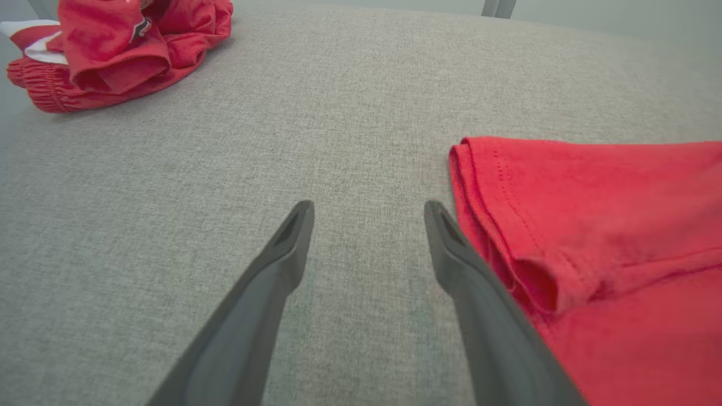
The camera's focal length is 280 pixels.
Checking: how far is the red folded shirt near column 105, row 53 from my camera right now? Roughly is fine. 17 centimeters
